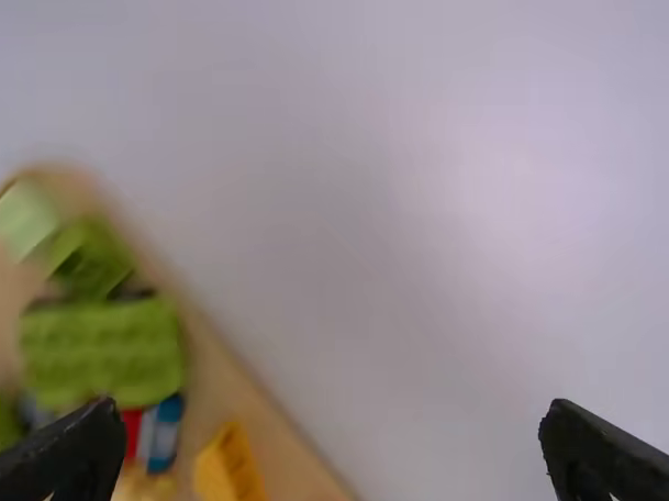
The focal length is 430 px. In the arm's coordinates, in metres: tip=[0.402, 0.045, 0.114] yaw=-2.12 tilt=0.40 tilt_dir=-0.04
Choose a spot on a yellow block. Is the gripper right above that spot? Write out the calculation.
Yellow block: at (230, 478)
Spot straight below the gripper: (381, 305)
Error right in the picture ≈ -0.077 m
Error up in the picture ≈ -0.091 m
Picture right, in the arm's axes = (cos(yaw), sin(yaw)) = (cos(-2.12), sin(-2.12)) = (-0.522, -0.853)
Picture up, in the arm's axes = (-sin(yaw), cos(yaw)) = (0.853, -0.522)
Move = error right * picture right + error up * picture up = -0.077 * (-0.522, -0.853) + (-0.091) * (0.853, -0.522) = (-0.037, 0.113) m
Target = tip + move = (0.402, 0.045) + (-0.037, 0.113) = (0.365, 0.158) m
Distance to move = sqrt((-0.037)^2 + 0.113^2) = 0.119 m
Lined up (within 0.02 m)? 0.119 >= 0.02, so no
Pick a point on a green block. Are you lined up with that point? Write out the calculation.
Green block: at (103, 349)
Spot straight below the gripper: (381, 305)
Error right in the picture ≈ -0.143 m
Error up in the picture ≈ -0.023 m
Picture right, in the arm's axes = (cos(yaw), sin(yaw)) = (cos(-2.12), sin(-2.12)) = (-0.522, -0.853)
Picture up, in the arm's axes = (-sin(yaw), cos(yaw)) = (0.853, -0.522)
Move = error right * picture right + error up * picture up = -0.143 * (-0.522, -0.853) + (-0.023) * (0.853, -0.522) = (0.055, 0.134) m
Target = tip + move = (0.402, 0.045) + (0.055, 0.134) = (0.457, 0.179) m
Distance to move = sqrt(0.055^2 + 0.134^2) = 0.145 m
Lined up (within 0.02 m)? 0.145 >= 0.02, so no
